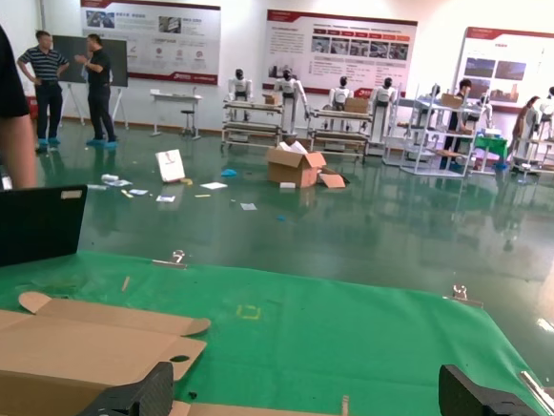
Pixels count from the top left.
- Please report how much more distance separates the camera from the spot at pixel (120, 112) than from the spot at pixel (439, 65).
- about 1.14 m
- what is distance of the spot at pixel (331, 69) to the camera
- about 4.87 m
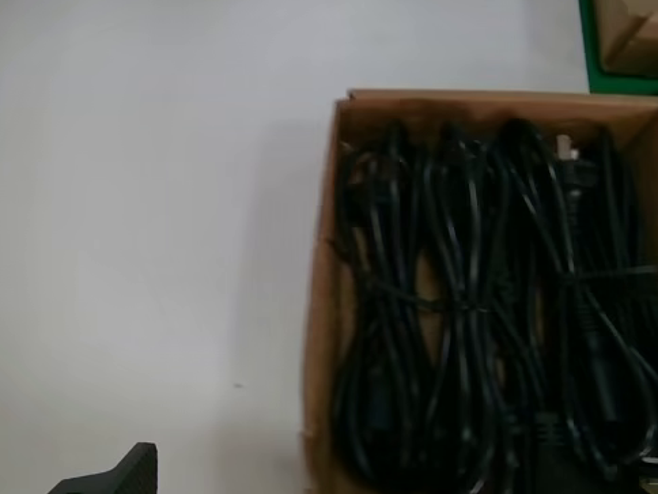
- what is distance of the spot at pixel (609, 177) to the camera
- about 0.30 m
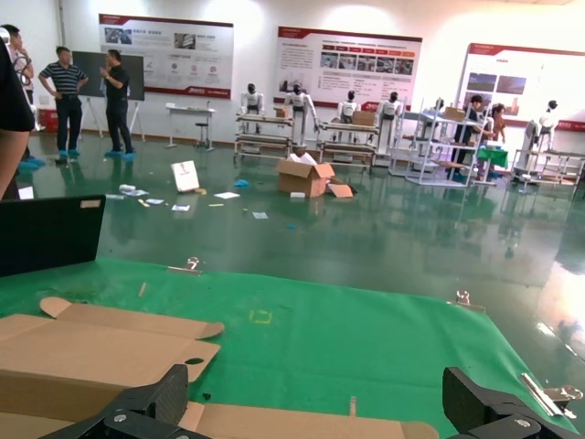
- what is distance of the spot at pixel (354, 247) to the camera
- about 3.02 m
